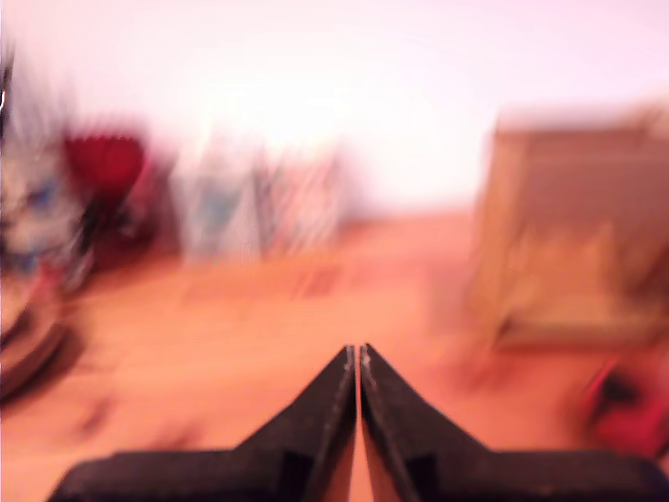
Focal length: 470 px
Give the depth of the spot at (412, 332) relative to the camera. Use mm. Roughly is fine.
Looks like 456 mm.
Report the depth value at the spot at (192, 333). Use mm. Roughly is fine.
It's 463 mm away.
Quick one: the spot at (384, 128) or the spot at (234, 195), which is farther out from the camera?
It would be the spot at (384, 128).
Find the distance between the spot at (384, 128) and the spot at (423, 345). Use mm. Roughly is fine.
About 386 mm apart.
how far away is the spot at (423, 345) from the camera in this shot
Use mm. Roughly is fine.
436 mm, roughly.
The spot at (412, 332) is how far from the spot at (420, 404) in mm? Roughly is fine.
Around 369 mm, point to point.
